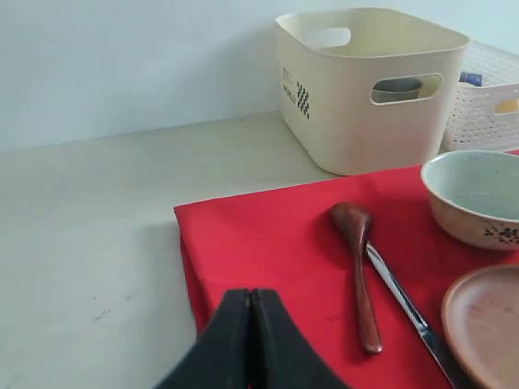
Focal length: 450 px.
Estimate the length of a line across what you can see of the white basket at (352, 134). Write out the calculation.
Actual size ~ 22.7 cm
Edge pixels: (281, 95), (455, 85)
Size in pixels = sqrt((455 - 281)**2 + (95 - 85)**2) = 174 px
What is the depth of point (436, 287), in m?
0.38
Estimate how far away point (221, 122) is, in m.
0.69
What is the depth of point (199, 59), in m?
0.64
